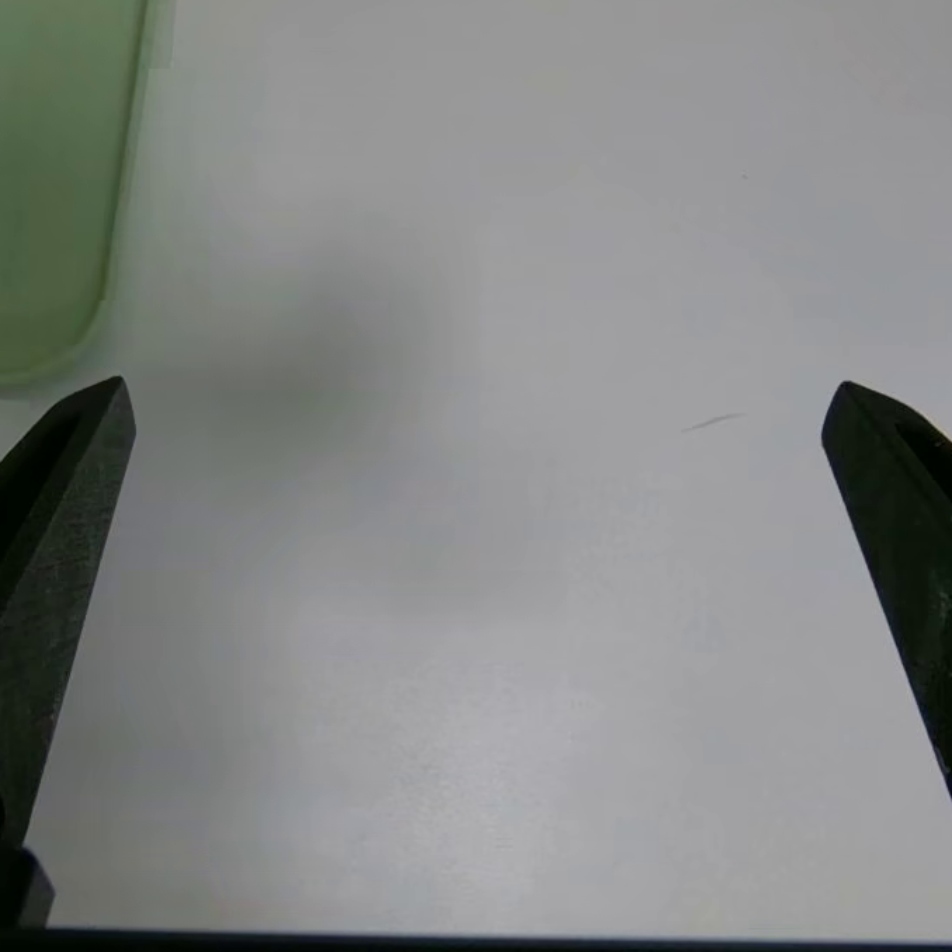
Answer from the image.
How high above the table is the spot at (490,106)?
0.0cm
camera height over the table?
28.6cm
